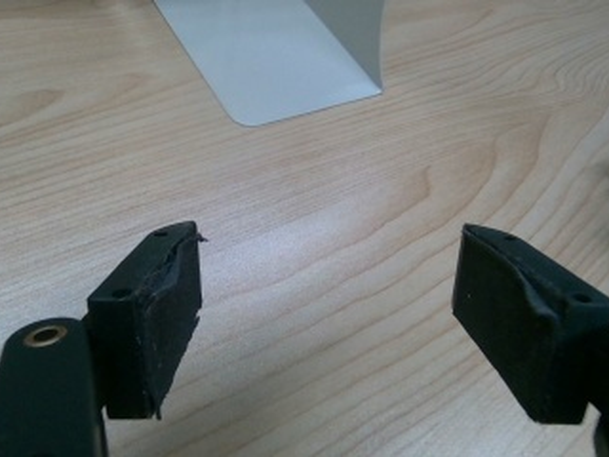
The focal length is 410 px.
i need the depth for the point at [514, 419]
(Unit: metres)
0.143 metres
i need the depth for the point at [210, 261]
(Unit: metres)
0.143 metres
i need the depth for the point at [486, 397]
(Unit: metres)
0.144 metres
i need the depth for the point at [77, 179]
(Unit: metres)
0.146 metres
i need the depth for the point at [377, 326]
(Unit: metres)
0.147 metres
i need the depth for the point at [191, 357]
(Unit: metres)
0.125 metres
